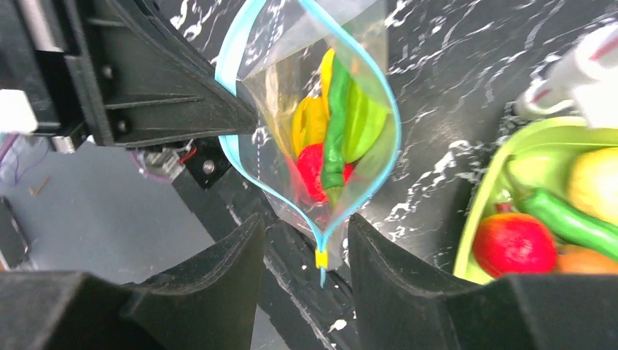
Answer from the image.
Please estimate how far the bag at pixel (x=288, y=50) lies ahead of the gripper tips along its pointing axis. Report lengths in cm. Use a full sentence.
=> The along-axis distance from the fingertips to the bag at pixel (x=288, y=50) works out to 9.9 cm.
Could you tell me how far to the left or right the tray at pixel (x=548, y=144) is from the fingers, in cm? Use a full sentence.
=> With respect to the gripper tips, the lateral displacement of the tray at pixel (x=548, y=144) is 25.8 cm to the right.
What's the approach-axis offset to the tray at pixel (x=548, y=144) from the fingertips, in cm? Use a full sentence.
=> The tray at pixel (x=548, y=144) lies ahead of the gripper tips, along the gripper axis, by 15.7 cm.
